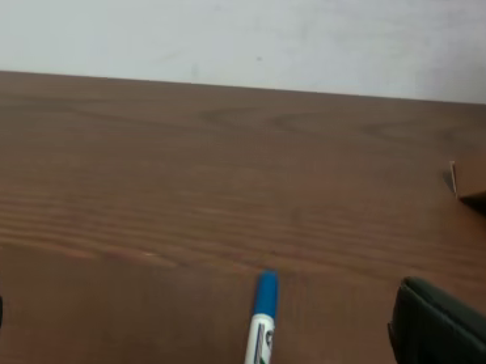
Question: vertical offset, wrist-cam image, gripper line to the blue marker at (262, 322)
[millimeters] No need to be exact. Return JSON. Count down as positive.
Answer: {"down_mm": 146}

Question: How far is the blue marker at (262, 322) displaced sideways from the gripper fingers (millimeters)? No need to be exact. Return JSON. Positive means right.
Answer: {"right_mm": 44}

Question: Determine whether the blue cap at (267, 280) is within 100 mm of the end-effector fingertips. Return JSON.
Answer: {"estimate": false}

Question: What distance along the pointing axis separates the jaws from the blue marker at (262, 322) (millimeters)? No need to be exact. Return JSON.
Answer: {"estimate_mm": 121}

